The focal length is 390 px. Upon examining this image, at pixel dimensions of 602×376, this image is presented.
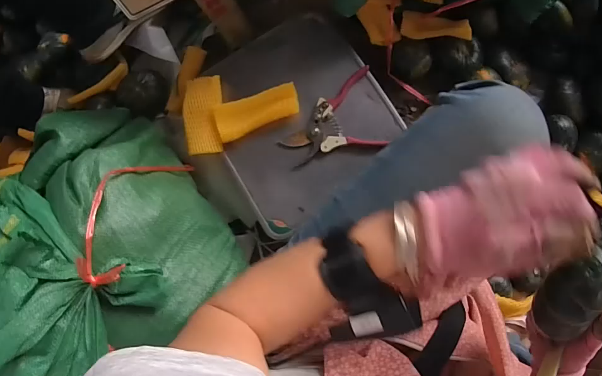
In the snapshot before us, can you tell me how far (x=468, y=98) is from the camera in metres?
0.316

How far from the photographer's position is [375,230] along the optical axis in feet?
0.869

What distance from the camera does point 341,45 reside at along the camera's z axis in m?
0.661

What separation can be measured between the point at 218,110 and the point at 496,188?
50.1 cm

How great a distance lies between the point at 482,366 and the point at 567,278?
0.645 feet

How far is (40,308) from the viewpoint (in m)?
0.367

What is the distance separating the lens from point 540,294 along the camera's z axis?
25.3 centimetres

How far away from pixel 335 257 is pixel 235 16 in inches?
21.82

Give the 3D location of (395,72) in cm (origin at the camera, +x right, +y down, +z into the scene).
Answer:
(18.0, -22.1, 69.7)

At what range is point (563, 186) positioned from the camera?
0.209 metres

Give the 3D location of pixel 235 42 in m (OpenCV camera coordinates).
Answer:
(-0.120, -0.287, 0.711)

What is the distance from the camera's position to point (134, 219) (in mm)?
514

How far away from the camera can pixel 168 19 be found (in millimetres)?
754

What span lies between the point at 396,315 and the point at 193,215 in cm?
41.0

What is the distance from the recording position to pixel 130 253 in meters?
0.495

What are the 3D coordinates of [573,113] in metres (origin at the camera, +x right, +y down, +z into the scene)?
(0.553, -0.168, 0.630)
